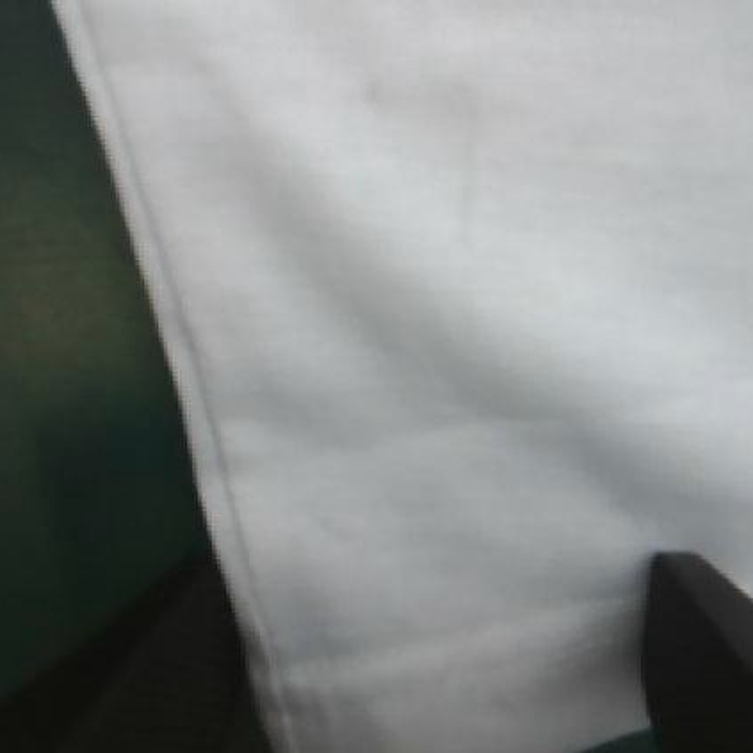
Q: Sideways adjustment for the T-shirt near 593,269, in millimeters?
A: Roughly 17 millimeters right.
